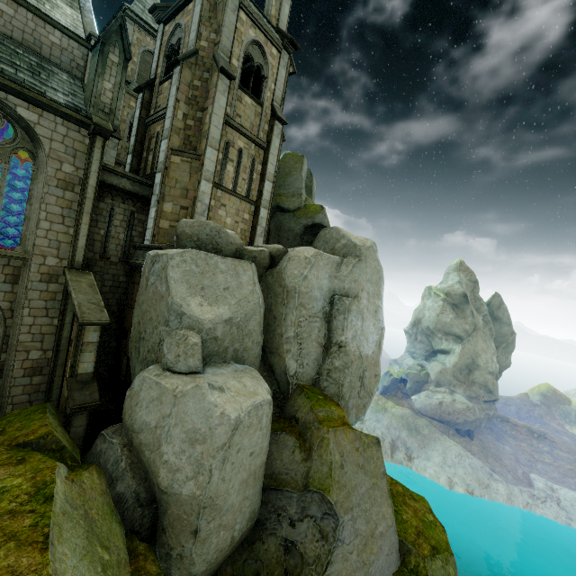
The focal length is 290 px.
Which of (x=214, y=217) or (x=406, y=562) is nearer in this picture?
(x=406, y=562)

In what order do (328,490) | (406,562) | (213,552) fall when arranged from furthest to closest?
(406,562) → (328,490) → (213,552)

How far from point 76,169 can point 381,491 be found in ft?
59.5

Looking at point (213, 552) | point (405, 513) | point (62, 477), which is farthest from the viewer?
point (405, 513)

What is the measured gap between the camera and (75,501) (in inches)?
263

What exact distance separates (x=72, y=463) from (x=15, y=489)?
8.81 feet

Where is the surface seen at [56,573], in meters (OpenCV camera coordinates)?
(-3.77, 4.65, 4.69)

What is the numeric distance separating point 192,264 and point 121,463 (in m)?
6.98

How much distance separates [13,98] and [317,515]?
735 inches

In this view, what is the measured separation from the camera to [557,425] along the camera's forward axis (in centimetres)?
5578

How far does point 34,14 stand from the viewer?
12.7 metres

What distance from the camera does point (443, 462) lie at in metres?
39.8

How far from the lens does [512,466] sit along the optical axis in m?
39.6

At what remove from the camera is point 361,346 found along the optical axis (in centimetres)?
1562

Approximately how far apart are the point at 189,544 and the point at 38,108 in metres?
15.9

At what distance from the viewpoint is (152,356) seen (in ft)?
34.6

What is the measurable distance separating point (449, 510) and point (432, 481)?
3951 millimetres

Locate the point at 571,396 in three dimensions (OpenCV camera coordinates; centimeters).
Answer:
(7193, 2756, 7319)

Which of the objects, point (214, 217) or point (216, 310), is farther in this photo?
point (214, 217)

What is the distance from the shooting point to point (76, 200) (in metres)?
12.4

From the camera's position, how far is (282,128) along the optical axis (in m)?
17.8

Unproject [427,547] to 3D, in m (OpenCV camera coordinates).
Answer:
(5.67, 10.59, 11.74)

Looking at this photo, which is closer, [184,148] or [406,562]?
[406,562]
